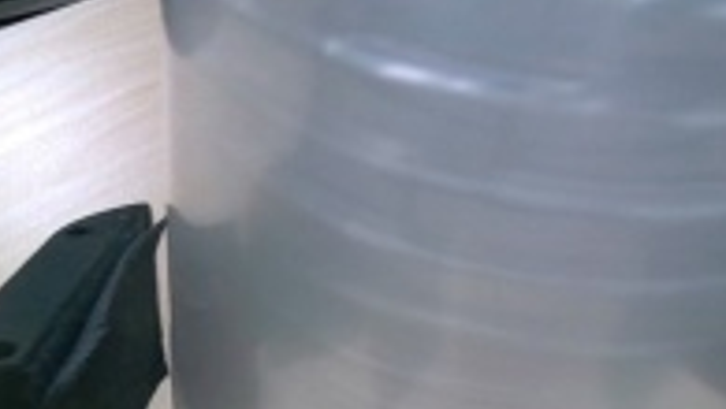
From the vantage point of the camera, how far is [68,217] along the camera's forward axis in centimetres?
28.0

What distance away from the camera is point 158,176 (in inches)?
11.78

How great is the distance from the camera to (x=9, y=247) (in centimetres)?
26.8

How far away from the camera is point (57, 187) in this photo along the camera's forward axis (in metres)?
0.291

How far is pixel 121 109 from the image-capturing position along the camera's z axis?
32.8cm
